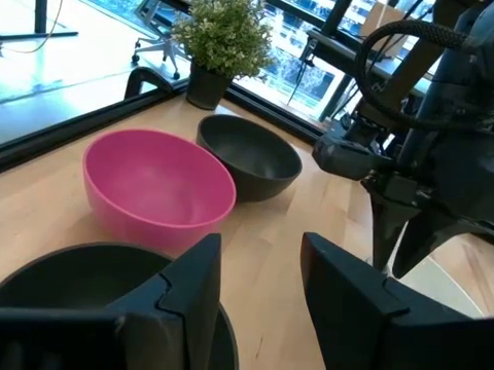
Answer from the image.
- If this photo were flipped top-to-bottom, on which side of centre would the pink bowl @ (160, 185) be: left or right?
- Left.
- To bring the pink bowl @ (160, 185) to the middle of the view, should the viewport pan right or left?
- Left.
